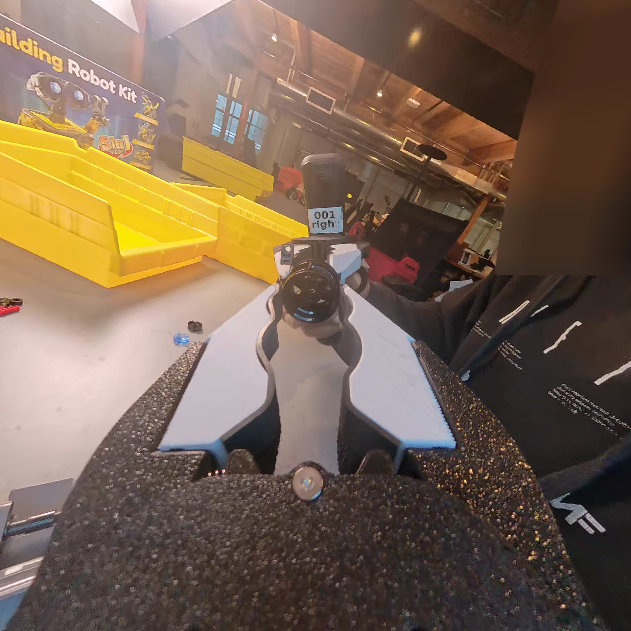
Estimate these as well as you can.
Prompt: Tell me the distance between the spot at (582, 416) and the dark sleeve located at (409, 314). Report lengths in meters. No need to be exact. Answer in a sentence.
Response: Measured point to point, the spot at (582, 416) and the dark sleeve located at (409, 314) are 0.23 m apart.

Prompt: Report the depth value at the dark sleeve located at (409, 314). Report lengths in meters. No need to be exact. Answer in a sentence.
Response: From the lens, the dark sleeve located at (409, 314) is about 0.40 m away.

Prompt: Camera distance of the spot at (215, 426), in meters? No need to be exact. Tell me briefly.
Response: The depth of the spot at (215, 426) is 0.07 m.

